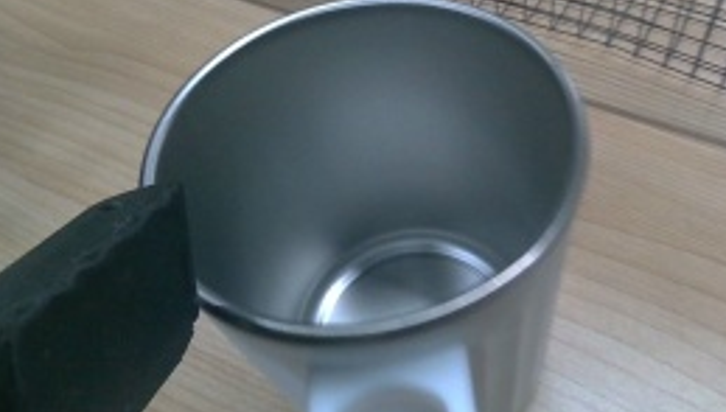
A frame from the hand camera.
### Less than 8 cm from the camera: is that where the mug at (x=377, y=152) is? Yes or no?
No.

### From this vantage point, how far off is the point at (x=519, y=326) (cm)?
Approx. 11.6 cm.

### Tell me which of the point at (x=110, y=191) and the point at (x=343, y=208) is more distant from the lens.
The point at (x=110, y=191).

